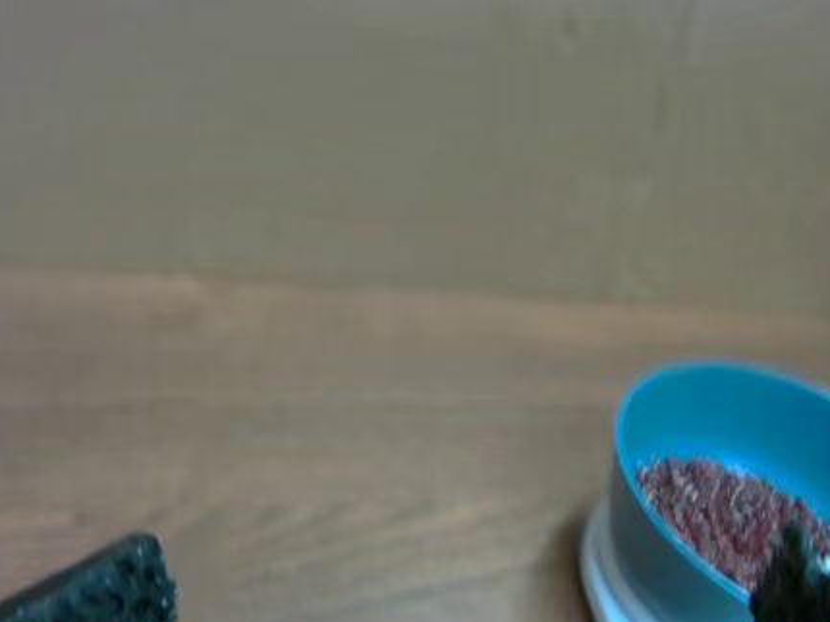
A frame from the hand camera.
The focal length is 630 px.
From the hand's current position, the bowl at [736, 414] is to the right.
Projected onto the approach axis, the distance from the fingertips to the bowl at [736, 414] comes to 23.6 centimetres.
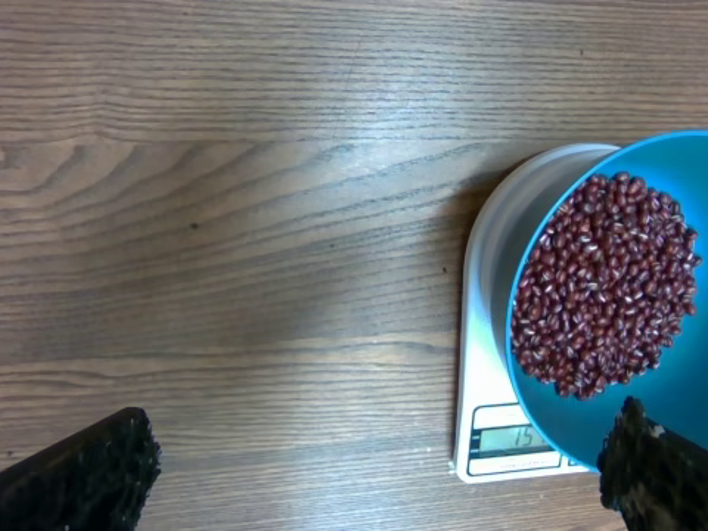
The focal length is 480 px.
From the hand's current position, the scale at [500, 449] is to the right.
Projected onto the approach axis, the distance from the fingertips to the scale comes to 16.1 centimetres.
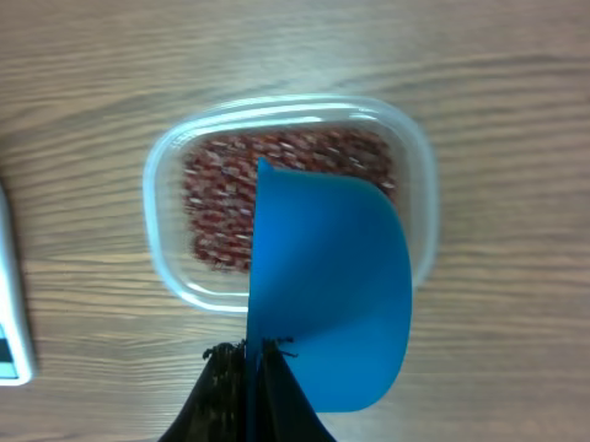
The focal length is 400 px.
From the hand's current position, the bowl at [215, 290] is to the left.
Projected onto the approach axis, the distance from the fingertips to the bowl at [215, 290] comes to 14.4 centimetres.
